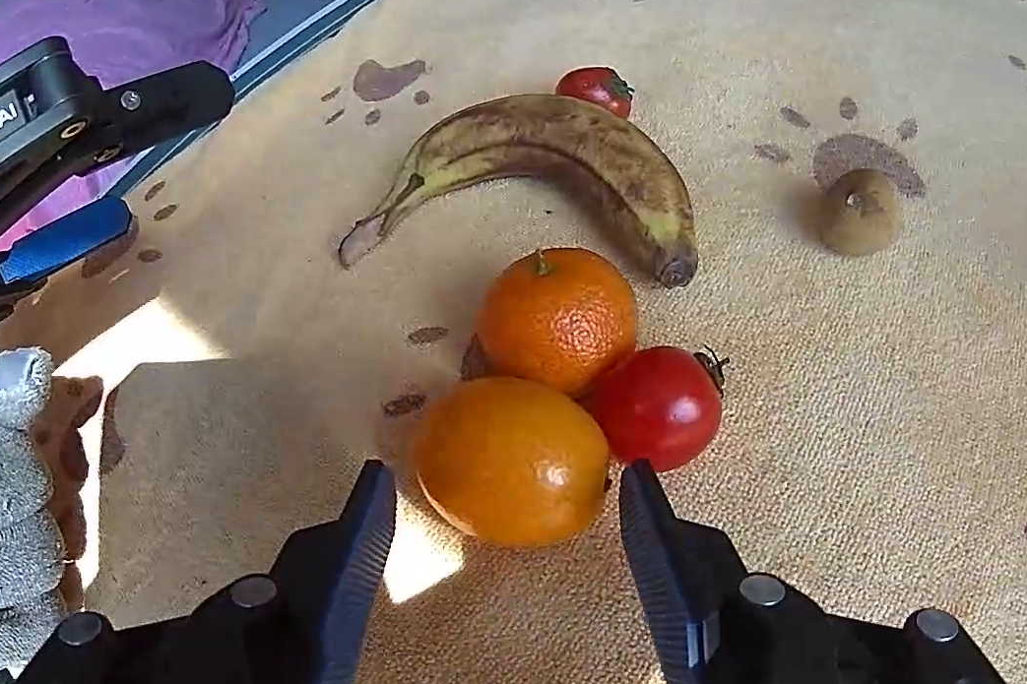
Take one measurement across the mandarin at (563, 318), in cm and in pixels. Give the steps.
Actual size ~ 4.0 cm
Endpoints: (484, 295), (638, 341)
Apparent size = sqrt((638 - 484)**2 + (341 - 295)**2) = 161 px
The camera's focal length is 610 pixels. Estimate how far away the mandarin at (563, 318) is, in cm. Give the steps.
Distance = focal length * actual size / apparent size = 610 * 4.0 / 161 = 15.2 cm
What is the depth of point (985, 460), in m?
0.118
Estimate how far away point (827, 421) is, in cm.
13.9
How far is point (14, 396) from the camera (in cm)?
12.3
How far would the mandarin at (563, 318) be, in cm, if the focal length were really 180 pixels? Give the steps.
Distance = focal length * actual size / apparent size = 180 * 4.0 / 161 = 4.5 cm
